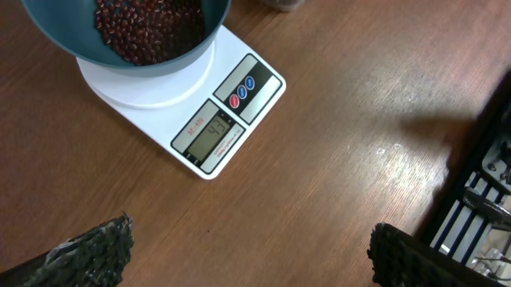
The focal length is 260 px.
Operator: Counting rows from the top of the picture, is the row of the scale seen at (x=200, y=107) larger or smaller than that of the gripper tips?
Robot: Smaller
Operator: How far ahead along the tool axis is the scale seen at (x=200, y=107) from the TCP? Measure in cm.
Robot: Roughly 20.7 cm
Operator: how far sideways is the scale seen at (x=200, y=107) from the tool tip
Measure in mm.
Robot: 62 mm to the left
